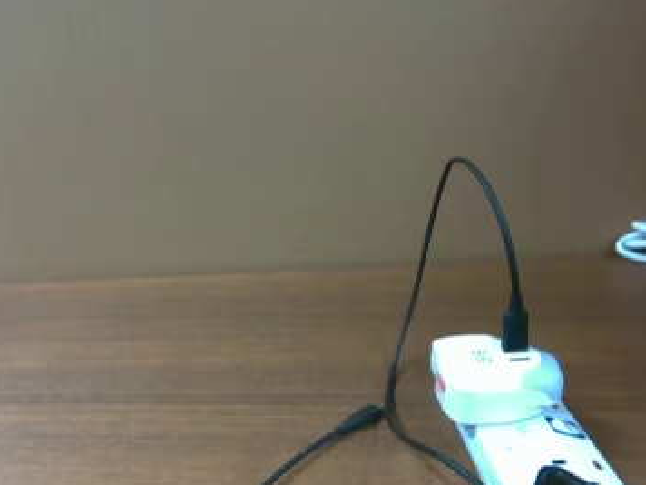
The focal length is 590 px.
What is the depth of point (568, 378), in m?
0.416
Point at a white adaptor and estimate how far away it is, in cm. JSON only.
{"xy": [498, 387], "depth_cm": 33.1}
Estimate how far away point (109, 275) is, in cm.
66.3
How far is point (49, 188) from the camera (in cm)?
62.5
